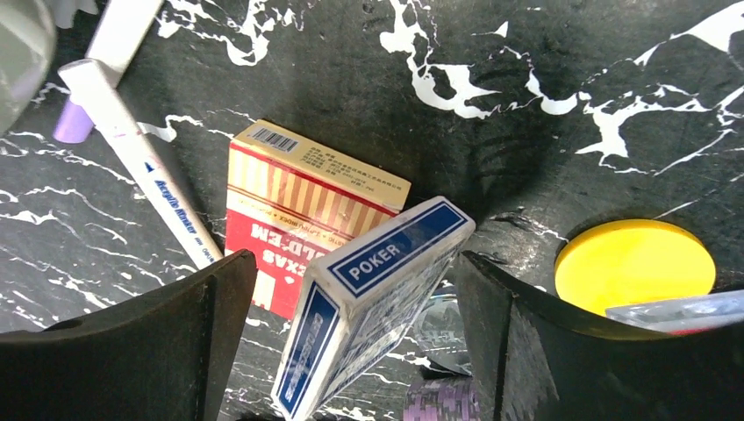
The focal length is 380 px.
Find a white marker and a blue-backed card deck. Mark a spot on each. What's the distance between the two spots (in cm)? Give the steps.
White marker: pixel (83, 76), depth ≈ 13.4 cm
Blue-backed card deck: pixel (370, 282), depth ≈ 10.3 cm
Gap across the image ≈ 12.3 cm
Depth gap = 13.4 - 10.3 = 3.1 cm
Distance = √(gap across the image² + depth gap²) = √(12.3² + 3.1²) = 12.7 cm
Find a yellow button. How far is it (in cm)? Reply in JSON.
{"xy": [633, 262], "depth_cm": 13.3}
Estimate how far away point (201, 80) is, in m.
0.146
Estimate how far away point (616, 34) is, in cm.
10.1
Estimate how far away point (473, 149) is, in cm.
13.2
